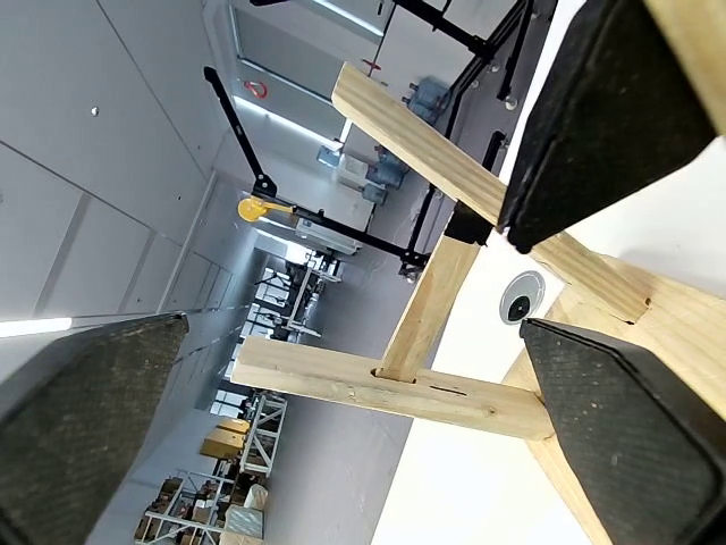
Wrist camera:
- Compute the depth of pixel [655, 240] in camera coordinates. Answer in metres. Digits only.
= 0.22
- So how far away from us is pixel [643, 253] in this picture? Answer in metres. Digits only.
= 0.23
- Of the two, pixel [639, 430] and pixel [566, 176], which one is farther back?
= pixel [566, 176]
